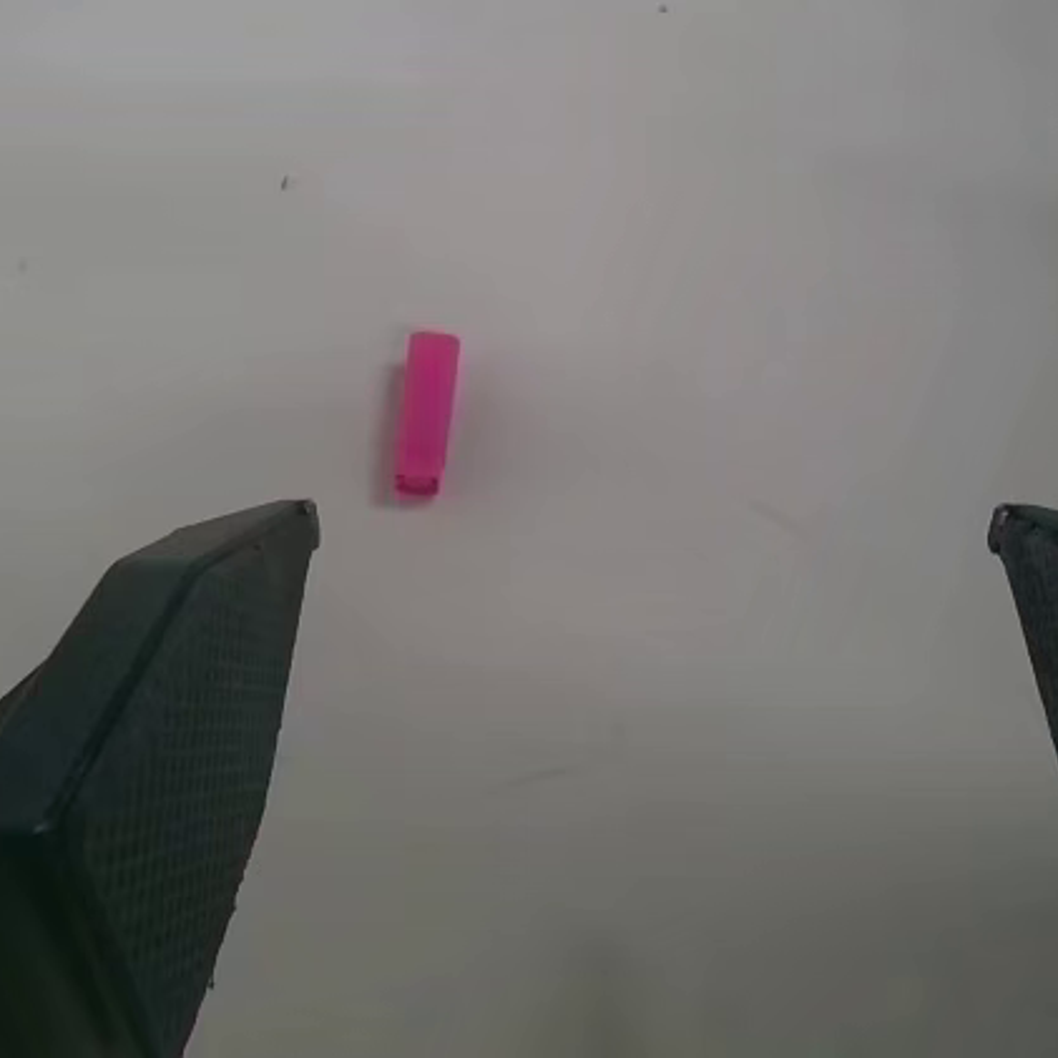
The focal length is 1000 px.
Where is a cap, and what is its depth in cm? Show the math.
Location: (430, 410)
Edges: (412, 502), (434, 332)
Span in pixels = sqrt((434 - 412)^2 + (502 - 332)^2) = 171 px
Real span: about 3.2 cm
Depth = focal length * real span / span in pixels = 1000 * 3.2 / 171 = 18.7 cm
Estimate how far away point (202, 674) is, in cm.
7.2
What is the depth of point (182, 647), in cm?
6.9
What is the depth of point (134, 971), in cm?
6.2
